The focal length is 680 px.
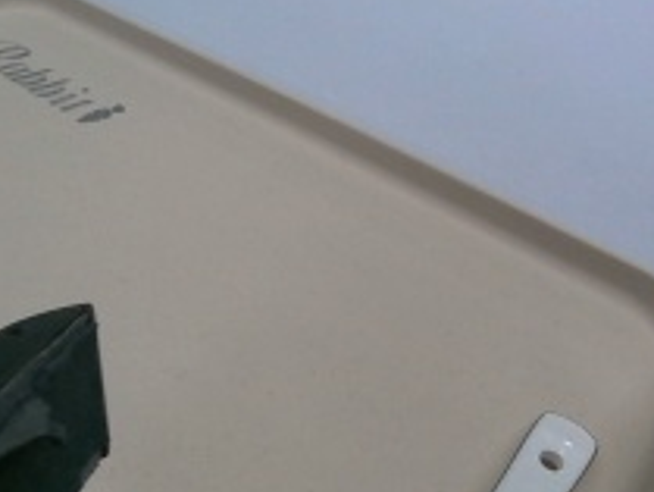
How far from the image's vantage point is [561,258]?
0.230 meters

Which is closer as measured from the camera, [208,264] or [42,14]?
[208,264]

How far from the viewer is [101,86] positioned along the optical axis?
1.023 feet

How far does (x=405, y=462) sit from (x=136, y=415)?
0.079 metres

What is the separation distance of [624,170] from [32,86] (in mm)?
257

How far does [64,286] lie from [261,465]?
9.6cm

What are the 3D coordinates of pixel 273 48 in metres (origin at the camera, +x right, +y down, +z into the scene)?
(-0.025, -0.095, 0.337)

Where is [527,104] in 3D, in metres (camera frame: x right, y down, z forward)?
(0.089, -0.062, 0.304)

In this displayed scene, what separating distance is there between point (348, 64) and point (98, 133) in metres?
0.119

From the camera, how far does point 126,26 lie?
1.091 ft

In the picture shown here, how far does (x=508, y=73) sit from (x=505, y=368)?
16.8 cm

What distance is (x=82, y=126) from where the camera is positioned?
292 millimetres

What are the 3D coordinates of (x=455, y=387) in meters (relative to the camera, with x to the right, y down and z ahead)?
(0.039, 0.042, 0.200)

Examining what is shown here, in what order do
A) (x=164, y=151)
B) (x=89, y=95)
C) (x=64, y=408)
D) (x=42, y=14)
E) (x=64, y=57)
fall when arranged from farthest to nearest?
1. (x=42, y=14)
2. (x=64, y=57)
3. (x=89, y=95)
4. (x=164, y=151)
5. (x=64, y=408)

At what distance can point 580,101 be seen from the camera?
0.305 m

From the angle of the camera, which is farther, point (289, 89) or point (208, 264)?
point (289, 89)

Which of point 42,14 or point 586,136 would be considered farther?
point 42,14

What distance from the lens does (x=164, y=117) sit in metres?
0.294

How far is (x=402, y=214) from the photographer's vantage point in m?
0.251

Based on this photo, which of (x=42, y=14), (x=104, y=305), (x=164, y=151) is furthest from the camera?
(x=42, y=14)

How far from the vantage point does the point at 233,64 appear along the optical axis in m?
0.329

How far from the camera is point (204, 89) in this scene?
0.306 meters

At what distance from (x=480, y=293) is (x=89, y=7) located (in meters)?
0.244
